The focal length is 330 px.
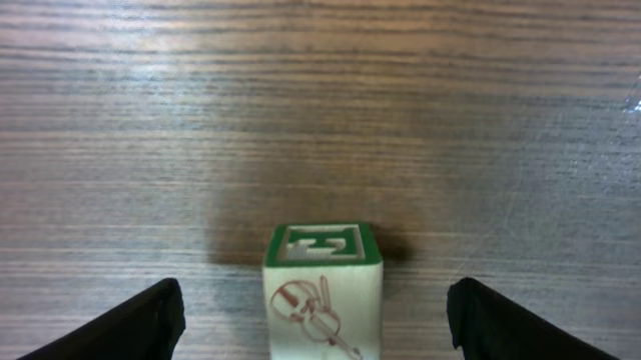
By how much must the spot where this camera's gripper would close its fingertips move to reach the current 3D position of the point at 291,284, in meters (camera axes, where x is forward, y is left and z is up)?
(-0.015, 0.006, 0.008)

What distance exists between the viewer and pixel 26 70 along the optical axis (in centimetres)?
9.8

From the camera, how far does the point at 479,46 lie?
0.094 metres

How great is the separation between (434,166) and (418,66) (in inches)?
1.21

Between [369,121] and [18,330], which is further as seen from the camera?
[18,330]

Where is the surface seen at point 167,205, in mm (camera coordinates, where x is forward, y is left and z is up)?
(107, 51, -8)

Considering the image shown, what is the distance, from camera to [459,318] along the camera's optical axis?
0.305 ft

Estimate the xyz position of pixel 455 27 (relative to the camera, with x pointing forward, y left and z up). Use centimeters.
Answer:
(9.3, -3.8, 4.4)

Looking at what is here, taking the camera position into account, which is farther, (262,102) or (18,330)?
(18,330)

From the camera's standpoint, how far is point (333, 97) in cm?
9.8

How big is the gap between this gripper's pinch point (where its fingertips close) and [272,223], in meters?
0.028

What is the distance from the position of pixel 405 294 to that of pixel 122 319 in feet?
0.278

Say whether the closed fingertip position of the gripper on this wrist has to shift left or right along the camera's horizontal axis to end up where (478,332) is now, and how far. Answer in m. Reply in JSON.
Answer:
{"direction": "right", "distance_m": 0.041}

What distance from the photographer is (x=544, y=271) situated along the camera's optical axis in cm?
11.0

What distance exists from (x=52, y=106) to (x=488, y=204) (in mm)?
141

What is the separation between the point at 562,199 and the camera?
104mm

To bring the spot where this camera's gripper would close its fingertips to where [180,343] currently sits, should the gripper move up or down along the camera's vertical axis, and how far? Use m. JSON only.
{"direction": "down", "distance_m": 0.027}

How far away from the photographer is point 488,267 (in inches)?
4.33

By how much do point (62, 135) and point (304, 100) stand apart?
7.8 cm

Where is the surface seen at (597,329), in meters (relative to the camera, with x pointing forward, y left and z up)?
(0.115, -0.098, -0.053)

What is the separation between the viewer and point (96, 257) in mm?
112

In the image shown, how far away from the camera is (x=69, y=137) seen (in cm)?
10.2

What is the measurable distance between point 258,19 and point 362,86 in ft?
0.116

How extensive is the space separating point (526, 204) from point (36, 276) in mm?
170
